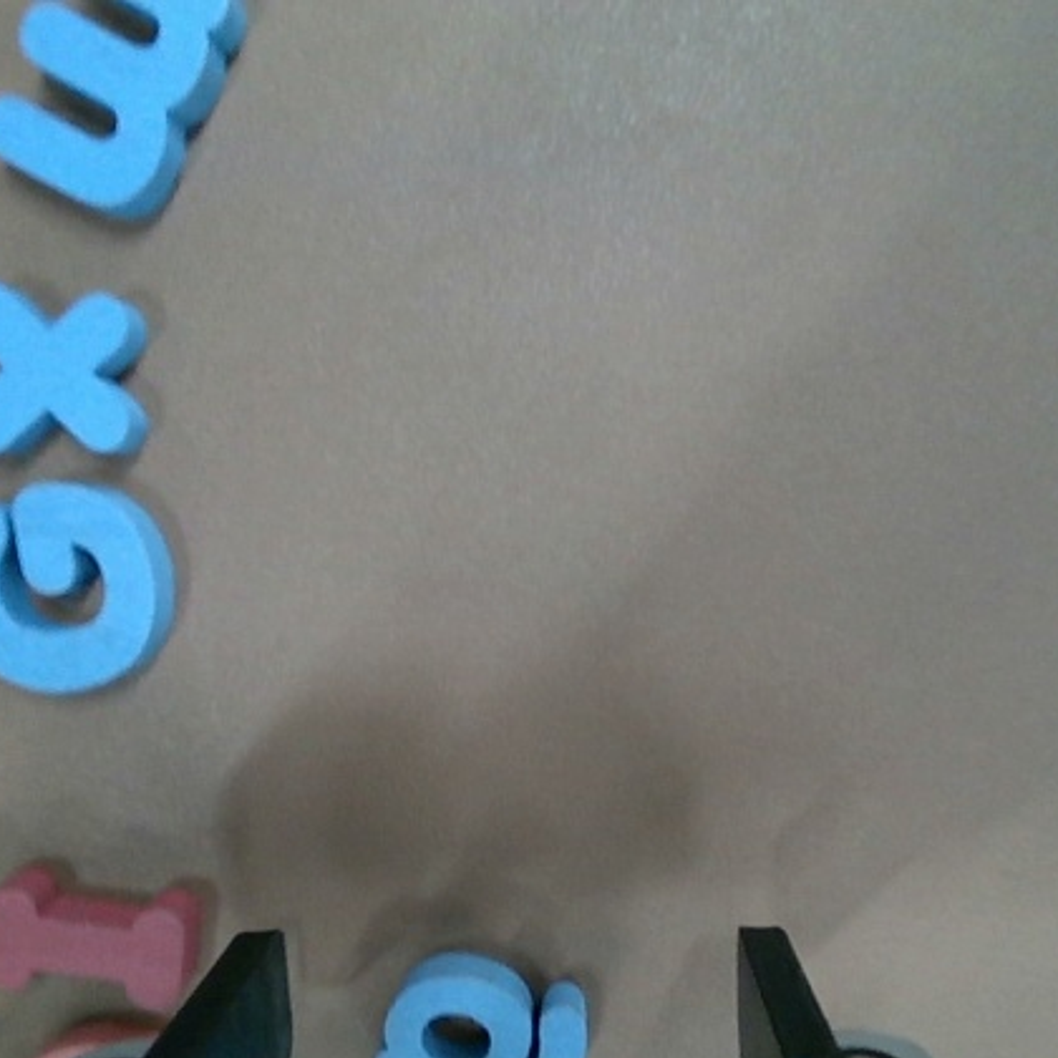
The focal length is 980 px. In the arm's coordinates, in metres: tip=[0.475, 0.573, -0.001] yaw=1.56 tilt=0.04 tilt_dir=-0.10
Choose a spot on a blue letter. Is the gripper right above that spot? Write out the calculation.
Blue letter: at (482, 1039)
Where the gripper would land: (510, 963)
Offset right in the image ≈ -0.005 m
Offset up in the image ≈ -0.014 m
Image right, in the arm's axes = (cos(yaw), sin(yaw)) = (cos(1.56), sin(1.56)) = (0.011, 1.000)
Image up, in the arm's axes = (-sin(yaw), cos(yaw)) = (-1.000, 0.011)
Move = offset right · image right + offset up · image up = -0.005 · (0.011, 1.000) + (-0.014) · (-1.000, 0.011) = (0.014, -0.005) m
Goal = tip + move = (0.475, 0.573) + (0.014, -0.005) = (0.489, 0.568) m
Distance to move = √(0.014² + (-0.005)²) = 0.015 m
Lined up (within 0.02 m)? 0.015 < 0.02, so yes
